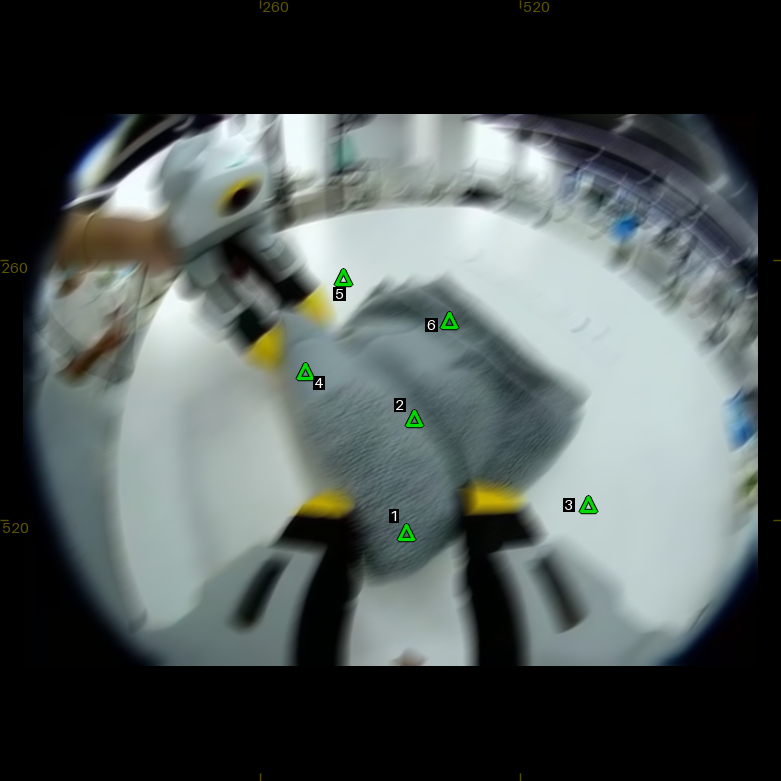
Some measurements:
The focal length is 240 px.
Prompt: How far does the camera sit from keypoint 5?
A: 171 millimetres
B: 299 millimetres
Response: B

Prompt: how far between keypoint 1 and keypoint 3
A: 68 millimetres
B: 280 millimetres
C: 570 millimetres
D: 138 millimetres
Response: D

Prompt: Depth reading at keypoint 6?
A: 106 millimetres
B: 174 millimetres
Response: B

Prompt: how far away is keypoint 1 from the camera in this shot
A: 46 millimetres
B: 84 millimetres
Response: B

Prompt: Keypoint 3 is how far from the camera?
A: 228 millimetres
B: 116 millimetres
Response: B

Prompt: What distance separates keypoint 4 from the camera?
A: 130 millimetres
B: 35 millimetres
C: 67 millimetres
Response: A

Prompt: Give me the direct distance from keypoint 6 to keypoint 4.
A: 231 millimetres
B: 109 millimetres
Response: B

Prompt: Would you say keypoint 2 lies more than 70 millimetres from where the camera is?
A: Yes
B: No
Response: A

